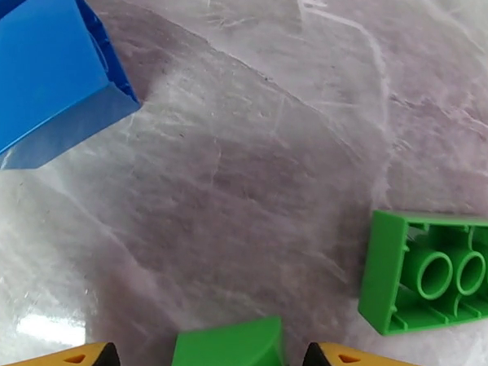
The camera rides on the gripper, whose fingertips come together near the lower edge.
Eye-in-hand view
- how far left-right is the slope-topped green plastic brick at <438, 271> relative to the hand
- 63 millimetres to the right or so.
